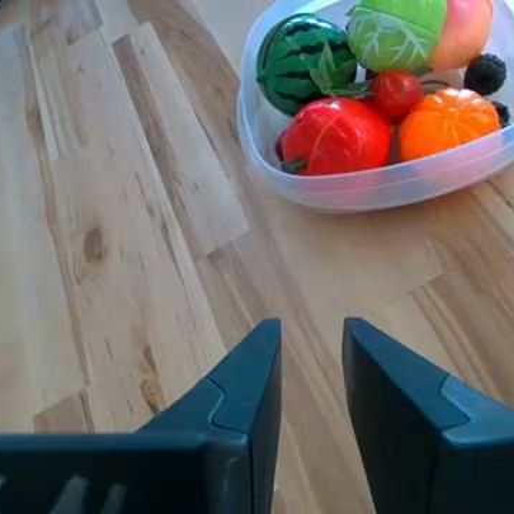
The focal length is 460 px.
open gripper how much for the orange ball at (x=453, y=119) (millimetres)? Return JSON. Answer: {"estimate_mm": 32}
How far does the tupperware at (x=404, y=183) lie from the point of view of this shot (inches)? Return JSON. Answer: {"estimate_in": 9.9}
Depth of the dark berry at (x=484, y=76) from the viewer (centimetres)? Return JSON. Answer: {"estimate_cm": 27.8}
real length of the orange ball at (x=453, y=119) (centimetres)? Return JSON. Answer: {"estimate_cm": 5.1}
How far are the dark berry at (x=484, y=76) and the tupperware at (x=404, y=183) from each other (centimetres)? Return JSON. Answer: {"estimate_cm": 9.4}
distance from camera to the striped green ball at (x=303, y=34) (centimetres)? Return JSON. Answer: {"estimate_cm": 28.1}
